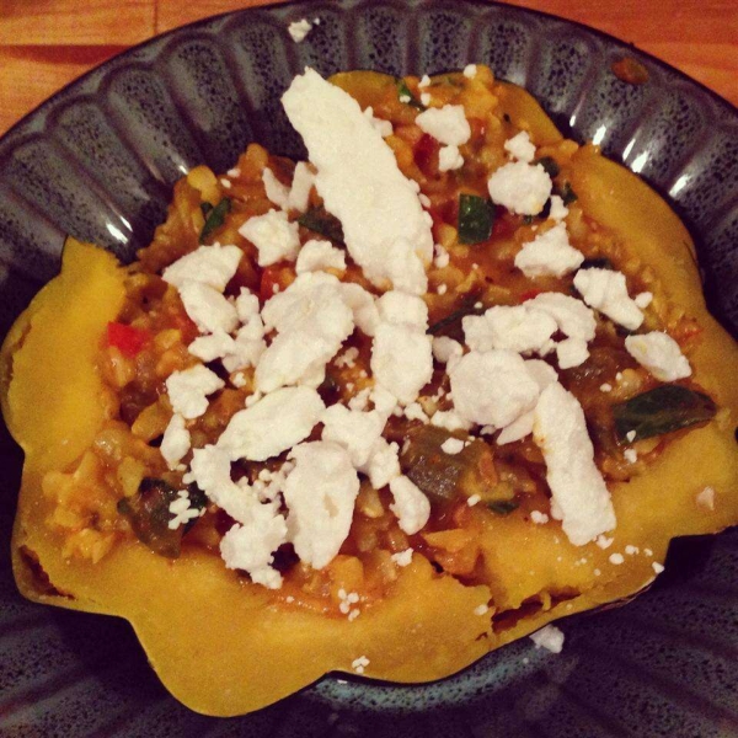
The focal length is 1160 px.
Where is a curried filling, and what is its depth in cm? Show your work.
Pixel: (383, 361)
Endpoints: (48, 474), (663, 292)
Apparent size = √((663 − 48)² + (474 − 292)²) = 641 px
Real size ≈ 12.0 cm
Depth = focal length × real size ÷ apparent size = 1160 × 12.0 ÷ 641 = 21.7 cm
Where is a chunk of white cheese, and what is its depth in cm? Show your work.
Pixel: (361, 185)
Endpoints: (304, 74), (422, 293)
Apparent size = √((422 − 304)² + (293 − 74)²) = 249 px
Real size ≈ 4.9 cm
Depth = focal length × real size ÷ apparent size = 1160 × 4.9 ÷ 249 = 22.8 cm
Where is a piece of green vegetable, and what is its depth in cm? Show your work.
Pixel: (661, 412)
Endpoints: (615, 422), (712, 401)
Apparent size = √((712 − 615)² + (422 − 401)²) = 99 px
Real size ≈ 1.8 cm
Depth = focal length × real size ÷ apparent size = 1160 × 1.8 ÷ 99 = 21.1 cm
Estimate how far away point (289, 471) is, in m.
0.209
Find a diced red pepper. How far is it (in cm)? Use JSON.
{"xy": [127, 338], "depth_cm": 22.2}
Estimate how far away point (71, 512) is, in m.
0.208
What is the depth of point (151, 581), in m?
0.208
